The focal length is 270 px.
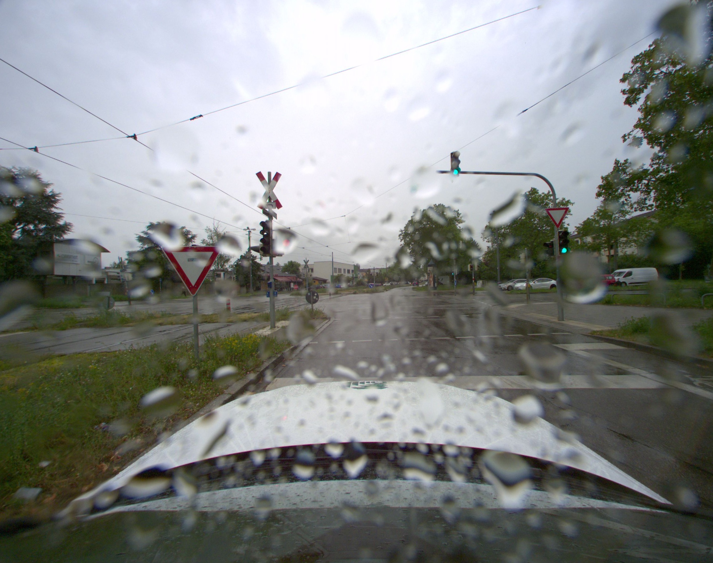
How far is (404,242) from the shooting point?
180ft

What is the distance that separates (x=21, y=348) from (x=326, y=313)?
8.44m

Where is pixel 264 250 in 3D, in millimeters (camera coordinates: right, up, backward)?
(-3245, 980, -8925)

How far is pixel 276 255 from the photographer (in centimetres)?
904

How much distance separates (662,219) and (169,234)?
104424 mm

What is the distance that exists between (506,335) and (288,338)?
577 cm

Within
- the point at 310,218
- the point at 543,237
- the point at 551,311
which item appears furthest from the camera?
the point at 543,237

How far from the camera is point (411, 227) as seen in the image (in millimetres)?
49983

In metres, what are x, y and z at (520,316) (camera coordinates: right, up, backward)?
(6.35, -1.44, -10.67)

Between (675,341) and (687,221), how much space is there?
52.2 metres

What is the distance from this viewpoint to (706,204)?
40041 mm

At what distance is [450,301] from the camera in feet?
61.0

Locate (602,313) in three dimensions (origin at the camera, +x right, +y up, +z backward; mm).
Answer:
(9112, -1252, -10072)

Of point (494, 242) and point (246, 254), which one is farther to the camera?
point (246, 254)

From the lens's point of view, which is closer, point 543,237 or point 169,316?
point 169,316

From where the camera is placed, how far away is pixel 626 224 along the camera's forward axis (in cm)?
3650

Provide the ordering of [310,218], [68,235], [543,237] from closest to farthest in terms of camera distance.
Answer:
[310,218]
[543,237]
[68,235]

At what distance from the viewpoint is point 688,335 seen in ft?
18.5

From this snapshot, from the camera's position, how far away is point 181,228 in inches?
2772

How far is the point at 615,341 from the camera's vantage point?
6.31 m

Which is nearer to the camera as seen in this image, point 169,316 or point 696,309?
point 696,309

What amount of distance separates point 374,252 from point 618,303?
26.2 meters

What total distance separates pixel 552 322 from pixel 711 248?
6733 cm
